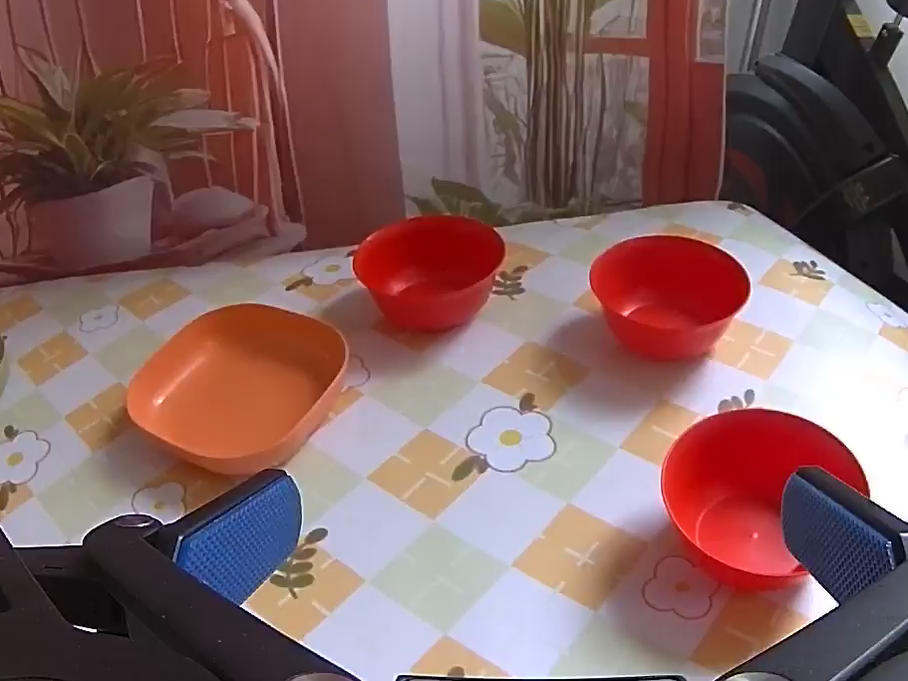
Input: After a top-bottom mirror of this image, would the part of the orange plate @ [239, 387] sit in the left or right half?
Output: Left.
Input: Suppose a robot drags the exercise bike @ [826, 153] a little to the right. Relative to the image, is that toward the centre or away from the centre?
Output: Away from the centre.
